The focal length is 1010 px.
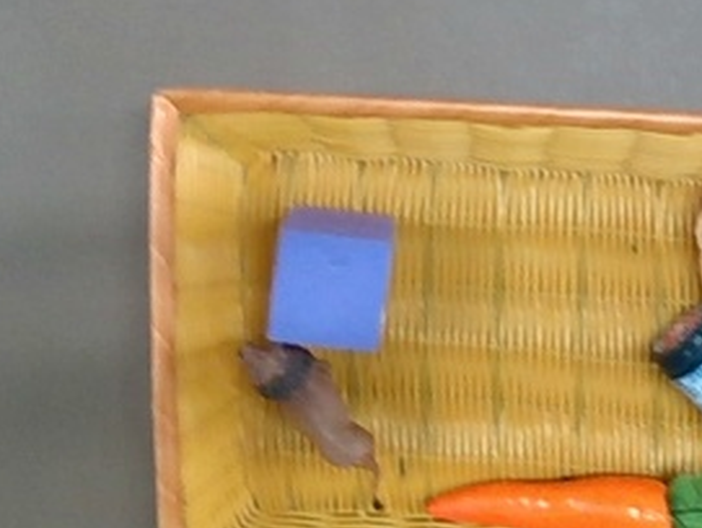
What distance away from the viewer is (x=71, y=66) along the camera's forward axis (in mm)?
608

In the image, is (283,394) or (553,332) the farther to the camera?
(553,332)

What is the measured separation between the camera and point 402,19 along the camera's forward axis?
58.0cm

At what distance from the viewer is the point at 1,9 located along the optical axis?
1.997 ft

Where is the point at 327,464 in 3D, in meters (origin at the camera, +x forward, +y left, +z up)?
(0.615, 0.012, -0.119)

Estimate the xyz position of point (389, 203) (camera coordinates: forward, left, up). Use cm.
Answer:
(58.9, -2.4, 3.6)

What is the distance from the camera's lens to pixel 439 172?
0.582 m

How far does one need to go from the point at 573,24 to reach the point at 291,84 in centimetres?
16.9

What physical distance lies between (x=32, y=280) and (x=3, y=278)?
17 mm

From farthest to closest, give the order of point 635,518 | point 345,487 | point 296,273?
point 345,487 → point 635,518 → point 296,273

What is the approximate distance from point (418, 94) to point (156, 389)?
0.219 m

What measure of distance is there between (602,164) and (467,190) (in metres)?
0.080

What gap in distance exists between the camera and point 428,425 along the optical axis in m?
0.609

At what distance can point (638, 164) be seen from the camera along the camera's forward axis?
54.9 centimetres

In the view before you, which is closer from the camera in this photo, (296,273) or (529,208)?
(296,273)

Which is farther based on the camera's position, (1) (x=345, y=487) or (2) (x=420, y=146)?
(1) (x=345, y=487)

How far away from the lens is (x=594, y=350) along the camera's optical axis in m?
0.588

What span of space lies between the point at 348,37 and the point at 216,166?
0.352ft

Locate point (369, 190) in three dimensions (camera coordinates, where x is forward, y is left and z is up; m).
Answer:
(0.589, -0.012, 0.043)

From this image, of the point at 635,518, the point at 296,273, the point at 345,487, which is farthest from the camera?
the point at 345,487

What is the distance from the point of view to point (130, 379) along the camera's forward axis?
63.1cm

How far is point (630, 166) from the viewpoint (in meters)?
0.554

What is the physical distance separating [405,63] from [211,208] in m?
0.138
